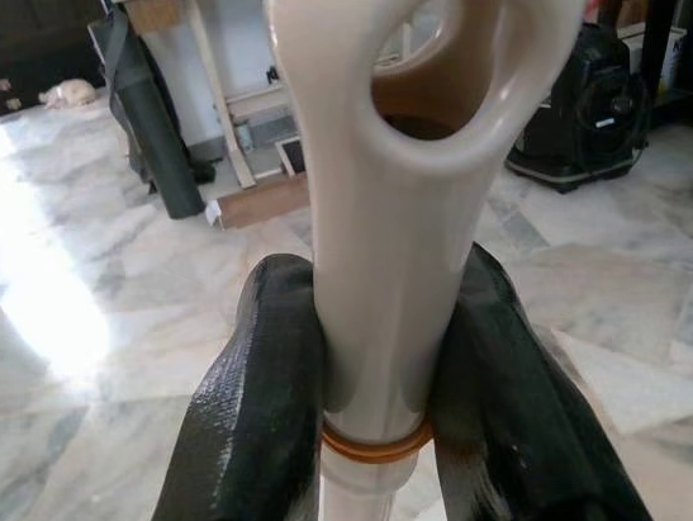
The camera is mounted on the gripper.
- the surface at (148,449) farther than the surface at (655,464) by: 154 mm
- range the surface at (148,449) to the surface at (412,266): 1107 mm
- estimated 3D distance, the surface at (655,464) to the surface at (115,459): 978 mm
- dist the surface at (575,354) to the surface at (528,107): 1092 mm
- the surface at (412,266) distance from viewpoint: 64 mm
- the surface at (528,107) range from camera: 67 mm
